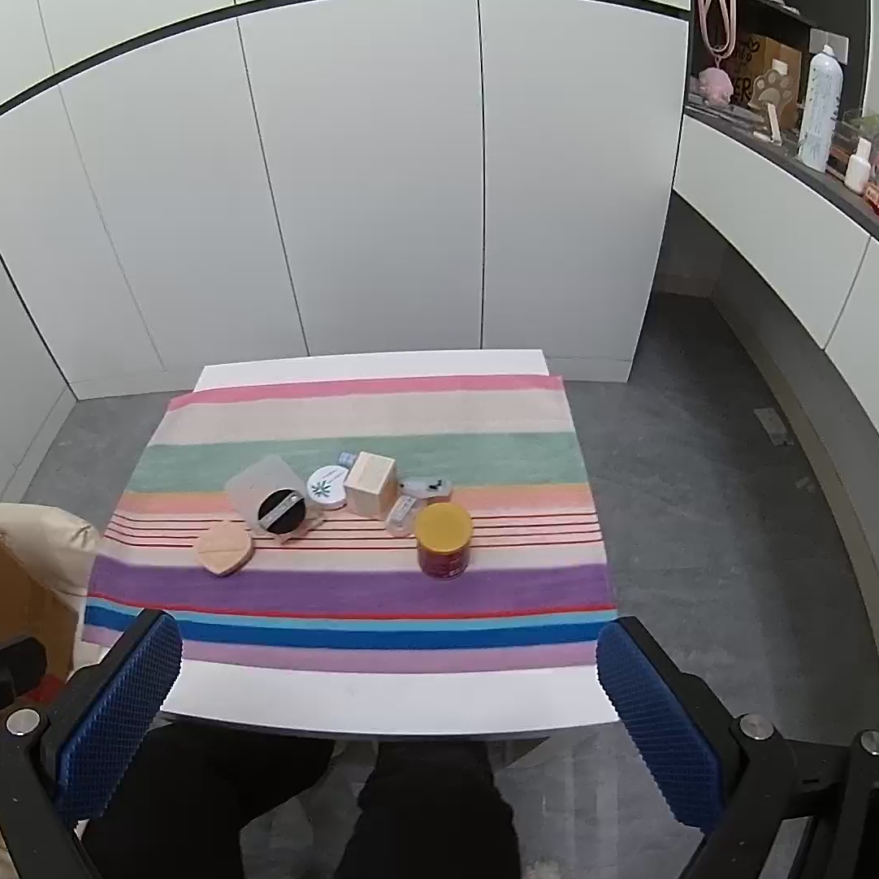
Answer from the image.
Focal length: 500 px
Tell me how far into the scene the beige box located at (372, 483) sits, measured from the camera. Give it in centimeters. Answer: It's roughly 53.0 centimeters from the lens.
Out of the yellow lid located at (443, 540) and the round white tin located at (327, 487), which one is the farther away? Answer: The farther one is the round white tin.
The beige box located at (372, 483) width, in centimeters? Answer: Around 6.1 centimeters, I'd say.
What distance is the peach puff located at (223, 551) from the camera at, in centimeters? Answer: 53.5 centimeters or so.
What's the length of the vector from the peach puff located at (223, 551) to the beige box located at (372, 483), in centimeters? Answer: Roughly 18.3 centimeters in a straight line.
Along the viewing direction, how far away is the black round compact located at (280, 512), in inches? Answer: It's roughly 20.7 inches from the lens.
